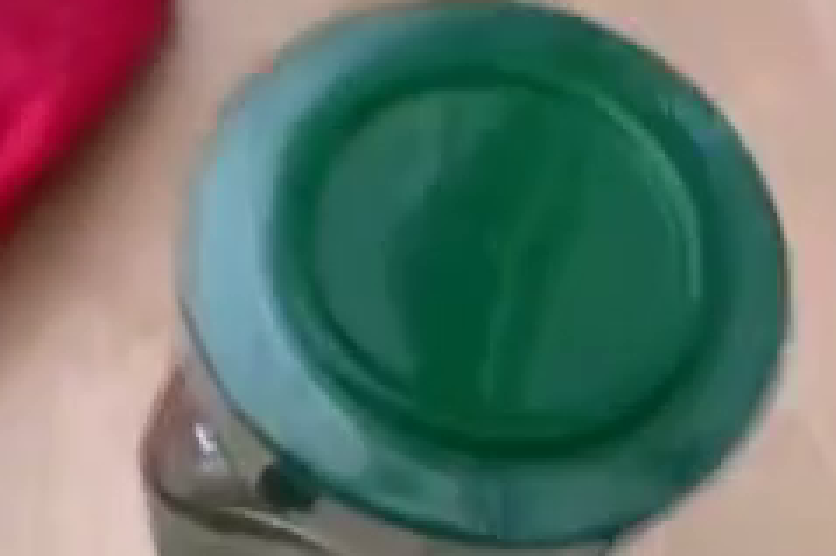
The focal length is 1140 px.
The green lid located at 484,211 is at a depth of 8.2 cm.
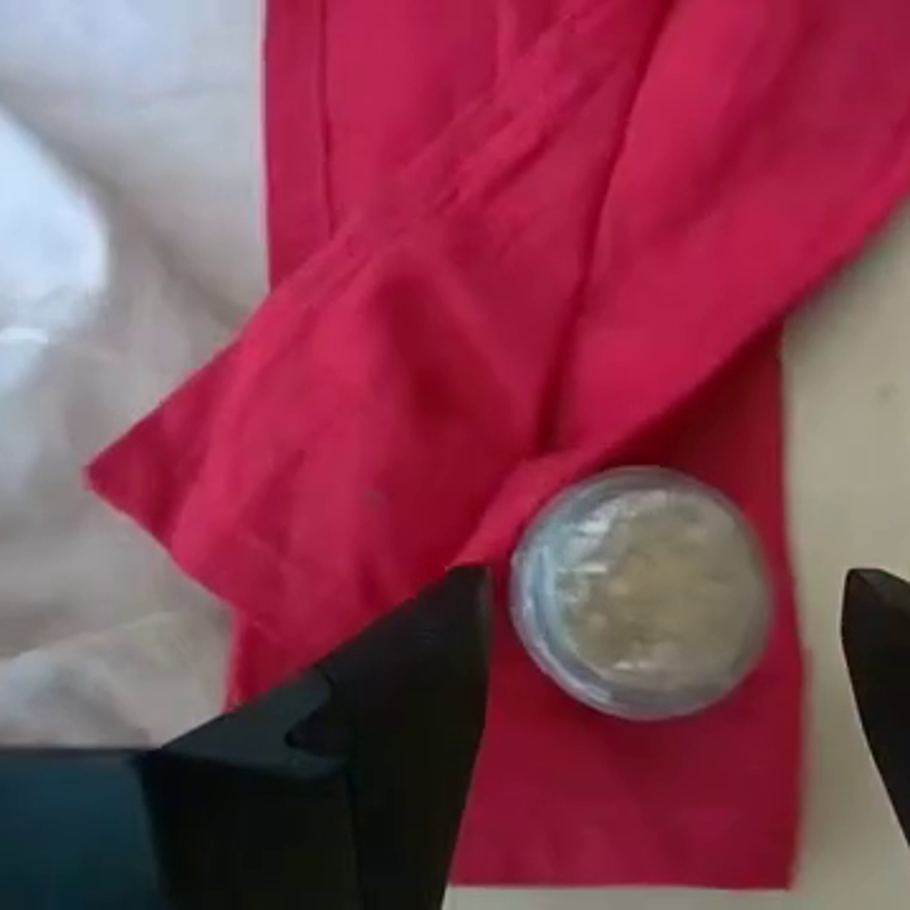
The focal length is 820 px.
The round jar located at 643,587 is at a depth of 12.4 cm.
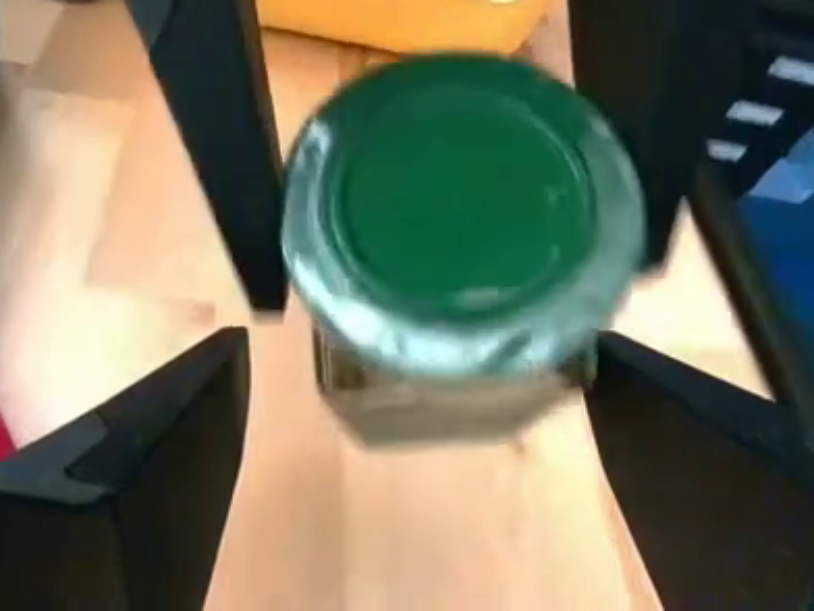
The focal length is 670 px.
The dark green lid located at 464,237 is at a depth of 7.9 cm.
